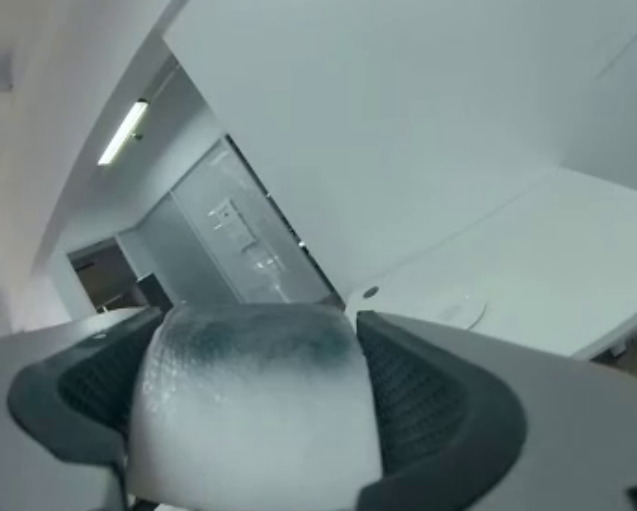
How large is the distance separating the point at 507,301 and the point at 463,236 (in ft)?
1.272

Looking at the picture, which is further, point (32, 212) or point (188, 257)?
point (188, 257)

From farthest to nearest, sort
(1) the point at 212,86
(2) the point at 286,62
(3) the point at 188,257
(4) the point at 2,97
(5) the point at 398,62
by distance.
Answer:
(3) the point at 188,257 > (4) the point at 2,97 > (1) the point at 212,86 > (2) the point at 286,62 > (5) the point at 398,62

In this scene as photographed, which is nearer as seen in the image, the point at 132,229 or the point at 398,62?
the point at 398,62

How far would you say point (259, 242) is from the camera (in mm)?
3803

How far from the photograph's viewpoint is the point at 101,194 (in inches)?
151.82

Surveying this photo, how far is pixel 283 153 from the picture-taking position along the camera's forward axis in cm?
97.9

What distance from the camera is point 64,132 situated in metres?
1.253

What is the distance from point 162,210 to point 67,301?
79.51 inches

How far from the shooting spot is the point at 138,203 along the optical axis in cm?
399.6

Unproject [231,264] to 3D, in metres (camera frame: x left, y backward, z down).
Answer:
(1.294, -4.130, 0.172)

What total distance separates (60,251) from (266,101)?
4220 mm

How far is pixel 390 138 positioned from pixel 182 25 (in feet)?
3.292

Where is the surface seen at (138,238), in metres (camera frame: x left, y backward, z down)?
(3.221, -4.438, -0.162)

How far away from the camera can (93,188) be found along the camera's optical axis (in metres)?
3.765

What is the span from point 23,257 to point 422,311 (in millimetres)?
4244

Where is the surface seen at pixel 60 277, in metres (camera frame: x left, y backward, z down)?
(3.557, -3.025, 0.556)

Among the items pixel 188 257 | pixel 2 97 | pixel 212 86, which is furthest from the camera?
pixel 188 257

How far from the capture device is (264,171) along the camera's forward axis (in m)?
1.034

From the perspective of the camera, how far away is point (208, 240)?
4045mm

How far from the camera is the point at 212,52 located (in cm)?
86.3

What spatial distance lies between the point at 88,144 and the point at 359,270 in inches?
67.04

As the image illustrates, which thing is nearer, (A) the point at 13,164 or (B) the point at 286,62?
(B) the point at 286,62
